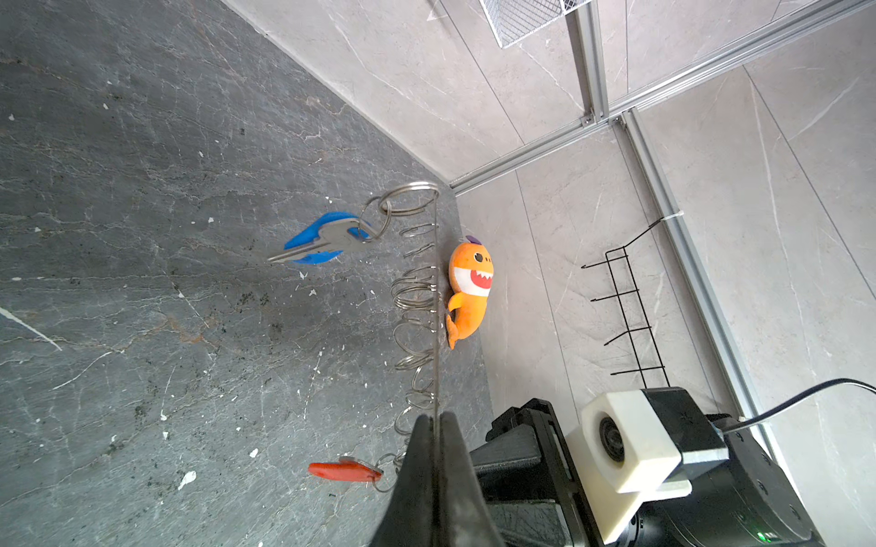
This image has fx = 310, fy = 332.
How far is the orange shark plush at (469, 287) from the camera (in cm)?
66.7
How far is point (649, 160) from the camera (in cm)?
69.2
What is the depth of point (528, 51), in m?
0.578
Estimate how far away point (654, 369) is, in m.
0.637
